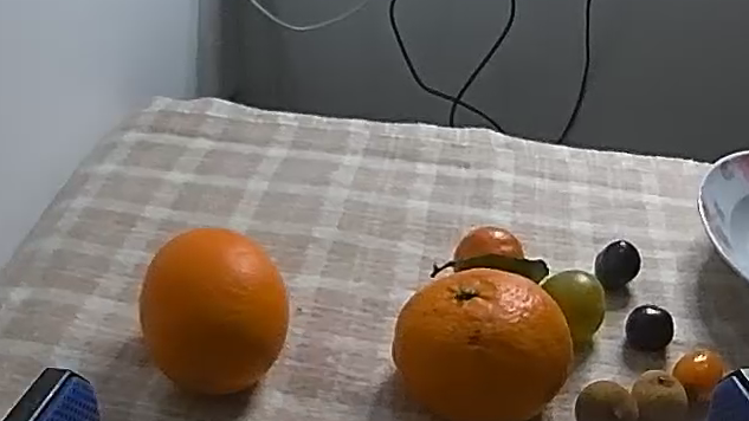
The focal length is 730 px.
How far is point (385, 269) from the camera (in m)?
0.386
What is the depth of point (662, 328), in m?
0.338
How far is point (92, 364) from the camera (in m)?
0.307
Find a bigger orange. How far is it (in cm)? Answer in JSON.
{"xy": [480, 345], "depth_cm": 27.9}
